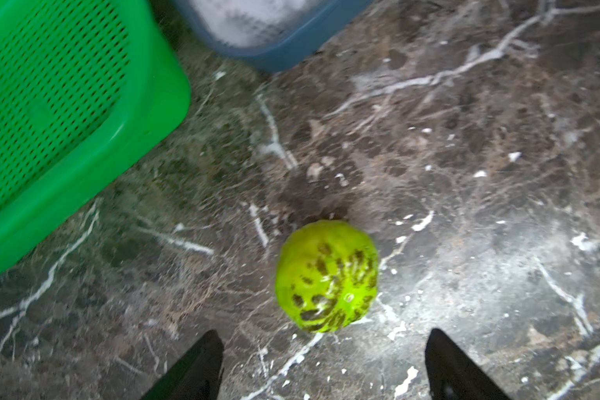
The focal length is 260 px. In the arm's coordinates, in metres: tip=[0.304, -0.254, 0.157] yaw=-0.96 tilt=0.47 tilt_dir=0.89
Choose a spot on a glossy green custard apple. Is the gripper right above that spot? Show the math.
Glossy green custard apple: at (326, 274)
Spot straight below the gripper: (336, 281)
Offset right in the image: about -0.007 m
Offset up in the image: about 0.005 m
Image right, in the arm's axes = (cos(yaw), sin(yaw)) = (cos(-0.96), sin(-0.96)) = (0.574, -0.819)
Image up, in the arm's axes = (-sin(yaw), cos(yaw)) = (0.819, 0.574)
Move = offset right * image right + offset up * image up = -0.007 * (0.574, -0.819) + 0.005 * (0.819, 0.574) = (0.000, 0.009) m
New position = tip + move = (0.304, -0.254) + (0.000, 0.009) = (0.304, -0.245) m
Length of the move = sqrt(0.000^2 + 0.009^2) = 0.009 m
Lined up (within 0.02 m)? 0.009 < 0.02, so yes
